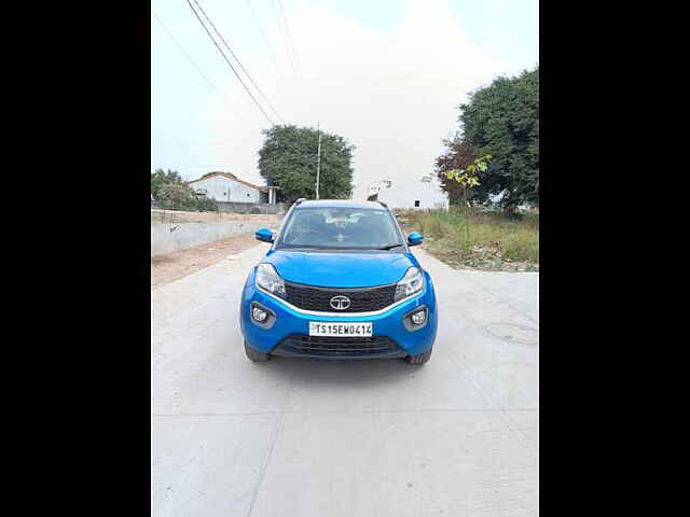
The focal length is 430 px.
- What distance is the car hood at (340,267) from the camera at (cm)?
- It's 399.8cm away.
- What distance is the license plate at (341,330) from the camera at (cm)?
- It's 360.7cm away.
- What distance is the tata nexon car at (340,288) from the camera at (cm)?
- It's 370.7cm away.
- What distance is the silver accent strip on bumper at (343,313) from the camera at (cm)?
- It's 365.7cm away.
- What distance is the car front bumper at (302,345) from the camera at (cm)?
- It's 369.3cm away.
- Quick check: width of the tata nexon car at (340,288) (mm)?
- Probably around 1679mm.
